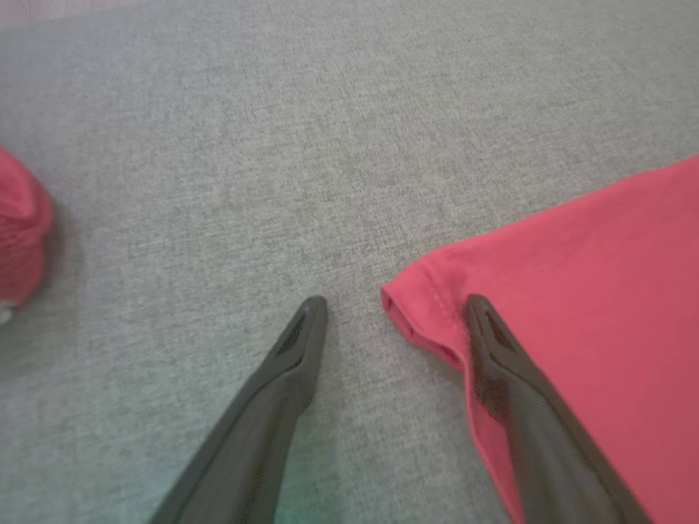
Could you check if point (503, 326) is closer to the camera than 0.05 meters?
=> no
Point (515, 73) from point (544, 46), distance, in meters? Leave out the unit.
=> 0.027
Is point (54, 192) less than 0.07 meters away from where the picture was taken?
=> no
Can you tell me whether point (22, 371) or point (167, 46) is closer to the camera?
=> point (22, 371)
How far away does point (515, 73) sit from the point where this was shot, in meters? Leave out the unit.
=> 0.142
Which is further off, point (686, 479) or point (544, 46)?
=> point (544, 46)
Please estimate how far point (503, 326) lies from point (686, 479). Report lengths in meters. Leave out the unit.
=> 0.061
